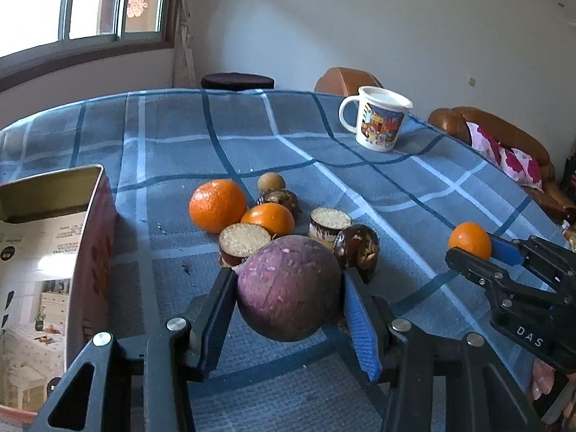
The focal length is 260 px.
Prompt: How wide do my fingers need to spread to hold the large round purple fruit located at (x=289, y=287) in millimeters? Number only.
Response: 47

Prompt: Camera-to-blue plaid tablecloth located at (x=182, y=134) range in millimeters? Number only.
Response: 338

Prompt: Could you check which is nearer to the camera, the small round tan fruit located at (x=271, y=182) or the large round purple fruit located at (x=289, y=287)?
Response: large round purple fruit

